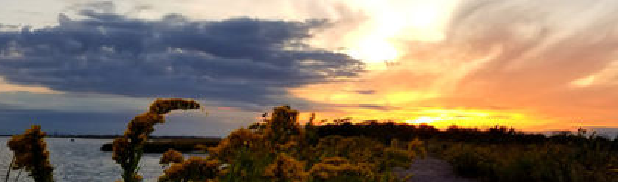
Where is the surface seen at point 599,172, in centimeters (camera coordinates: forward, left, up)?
(995, -464, -132)

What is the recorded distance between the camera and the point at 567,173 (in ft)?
34.2

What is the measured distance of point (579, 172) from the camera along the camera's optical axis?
10246mm

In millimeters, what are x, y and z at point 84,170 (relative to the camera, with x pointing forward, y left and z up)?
(30624, 11816, -4239)

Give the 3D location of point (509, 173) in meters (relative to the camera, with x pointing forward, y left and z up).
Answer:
(12.24, -3.98, -1.68)

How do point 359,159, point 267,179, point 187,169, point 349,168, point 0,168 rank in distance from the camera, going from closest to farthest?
point 187,169
point 267,179
point 349,168
point 359,159
point 0,168

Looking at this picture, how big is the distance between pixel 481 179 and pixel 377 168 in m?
8.94

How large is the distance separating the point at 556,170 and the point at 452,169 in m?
6.76

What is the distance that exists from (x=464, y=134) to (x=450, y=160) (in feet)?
29.3

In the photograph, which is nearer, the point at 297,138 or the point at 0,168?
the point at 297,138

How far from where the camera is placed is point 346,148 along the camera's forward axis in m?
9.97

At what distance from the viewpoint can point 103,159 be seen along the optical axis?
161 feet

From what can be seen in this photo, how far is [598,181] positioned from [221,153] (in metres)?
8.82

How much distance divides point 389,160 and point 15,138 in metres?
3.09

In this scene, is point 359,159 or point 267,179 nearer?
point 267,179

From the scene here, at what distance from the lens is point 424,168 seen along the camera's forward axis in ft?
57.0

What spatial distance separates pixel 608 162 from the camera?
422 inches

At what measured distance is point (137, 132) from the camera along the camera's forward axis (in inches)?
60.4

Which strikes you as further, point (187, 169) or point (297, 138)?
point (297, 138)

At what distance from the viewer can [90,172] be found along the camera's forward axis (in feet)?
97.5

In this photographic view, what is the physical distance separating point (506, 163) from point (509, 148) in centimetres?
491

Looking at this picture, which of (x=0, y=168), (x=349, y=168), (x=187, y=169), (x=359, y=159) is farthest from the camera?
(x=0, y=168)

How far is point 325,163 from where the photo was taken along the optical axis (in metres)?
4.34
